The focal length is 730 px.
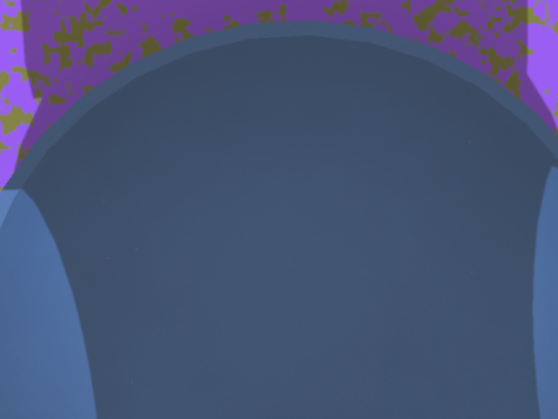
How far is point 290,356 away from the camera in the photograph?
191mm

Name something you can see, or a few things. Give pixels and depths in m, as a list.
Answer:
- bowl (299, 287): 0.189 m

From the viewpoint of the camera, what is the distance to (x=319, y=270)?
18.8cm

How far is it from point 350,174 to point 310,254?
23mm

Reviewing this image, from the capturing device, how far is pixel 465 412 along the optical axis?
0.186 m

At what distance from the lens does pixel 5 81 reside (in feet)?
0.624

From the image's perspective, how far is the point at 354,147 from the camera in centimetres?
17.9

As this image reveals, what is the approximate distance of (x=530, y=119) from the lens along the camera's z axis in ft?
0.492

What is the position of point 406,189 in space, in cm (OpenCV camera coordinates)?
(3.2, -0.5, 18.2)

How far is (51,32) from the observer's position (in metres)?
0.188

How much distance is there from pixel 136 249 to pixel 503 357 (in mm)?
95

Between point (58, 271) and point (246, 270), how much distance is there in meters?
0.046

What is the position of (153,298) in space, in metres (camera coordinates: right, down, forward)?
(-0.032, 0.023, 0.190)

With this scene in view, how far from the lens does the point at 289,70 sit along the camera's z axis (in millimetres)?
163
